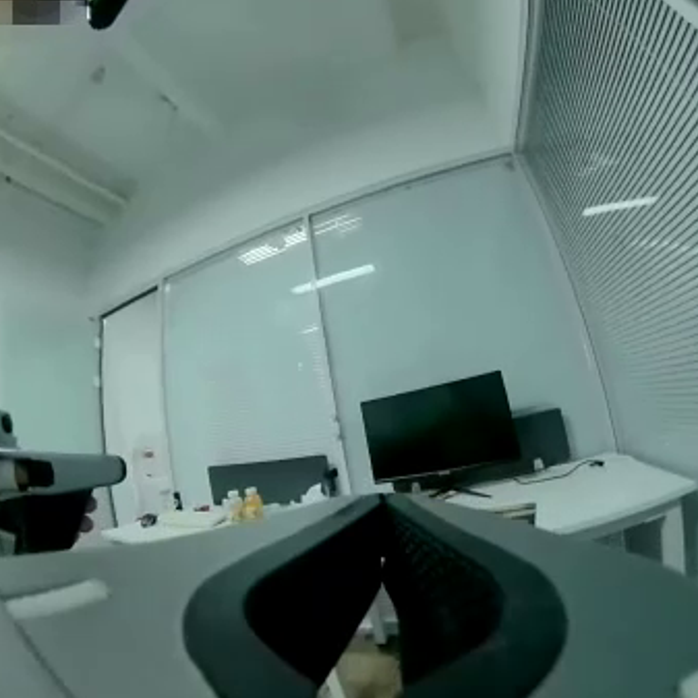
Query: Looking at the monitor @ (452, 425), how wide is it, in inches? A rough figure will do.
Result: 13in
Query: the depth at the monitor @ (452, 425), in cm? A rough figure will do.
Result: 118cm
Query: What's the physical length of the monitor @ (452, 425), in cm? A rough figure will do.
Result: 59cm
